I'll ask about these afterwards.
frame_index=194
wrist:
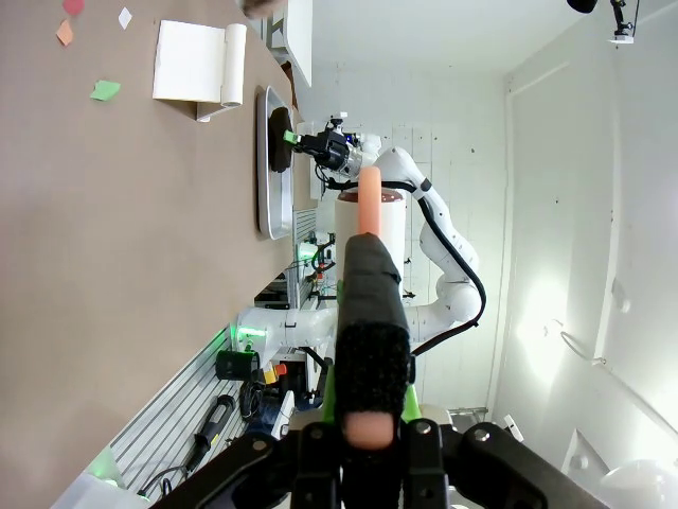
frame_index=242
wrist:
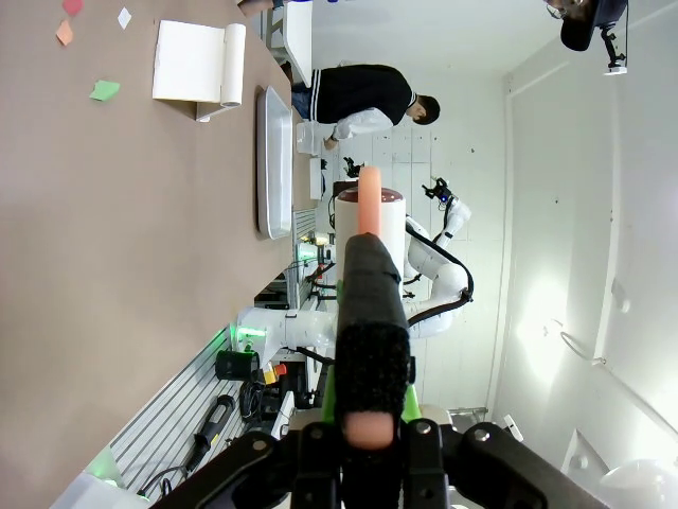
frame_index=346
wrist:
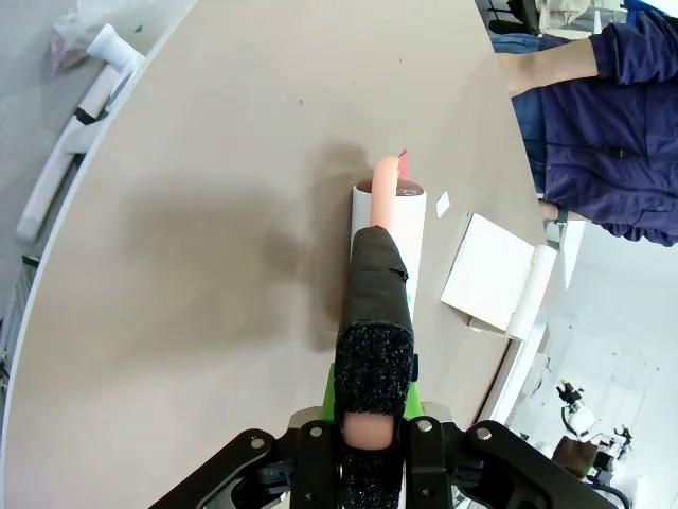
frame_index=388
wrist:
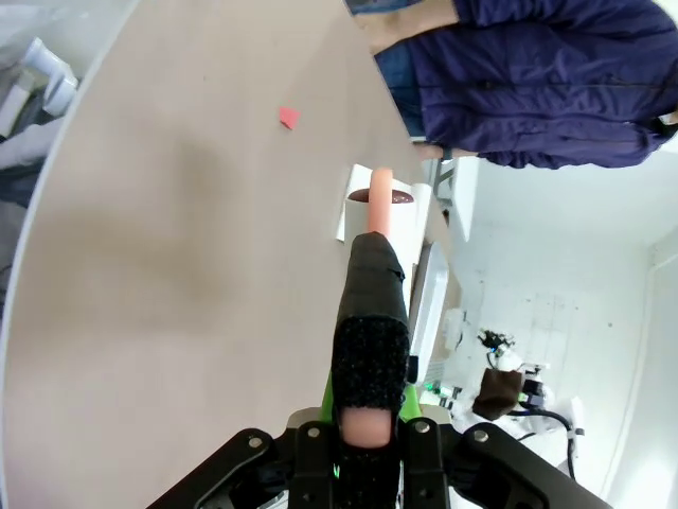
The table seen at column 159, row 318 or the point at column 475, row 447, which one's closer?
The point at column 475, row 447

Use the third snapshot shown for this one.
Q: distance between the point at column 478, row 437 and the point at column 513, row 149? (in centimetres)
46 centimeters

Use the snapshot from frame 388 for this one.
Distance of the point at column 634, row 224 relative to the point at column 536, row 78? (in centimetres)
355 centimeters

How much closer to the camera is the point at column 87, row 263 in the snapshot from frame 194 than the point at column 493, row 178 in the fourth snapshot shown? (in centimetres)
321 centimeters

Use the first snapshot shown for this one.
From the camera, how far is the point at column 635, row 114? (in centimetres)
169 centimeters

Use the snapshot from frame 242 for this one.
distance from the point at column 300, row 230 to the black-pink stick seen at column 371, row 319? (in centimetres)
243 centimeters

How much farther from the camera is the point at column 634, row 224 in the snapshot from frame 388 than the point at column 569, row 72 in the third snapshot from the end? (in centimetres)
61 centimeters

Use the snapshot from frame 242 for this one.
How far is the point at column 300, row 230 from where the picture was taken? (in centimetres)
250 centimeters

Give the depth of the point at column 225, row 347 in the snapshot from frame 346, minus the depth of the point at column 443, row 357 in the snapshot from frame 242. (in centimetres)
-428 centimeters

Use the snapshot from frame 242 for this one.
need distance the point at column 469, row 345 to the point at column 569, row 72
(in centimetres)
322 centimeters

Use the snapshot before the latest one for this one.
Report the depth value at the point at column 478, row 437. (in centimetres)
9 centimeters

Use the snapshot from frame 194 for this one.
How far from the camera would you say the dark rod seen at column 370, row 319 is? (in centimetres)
9 centimeters

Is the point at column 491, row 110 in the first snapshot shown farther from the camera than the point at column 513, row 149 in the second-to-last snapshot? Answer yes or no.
Yes

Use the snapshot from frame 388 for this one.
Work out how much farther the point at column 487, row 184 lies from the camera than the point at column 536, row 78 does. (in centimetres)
309 centimeters

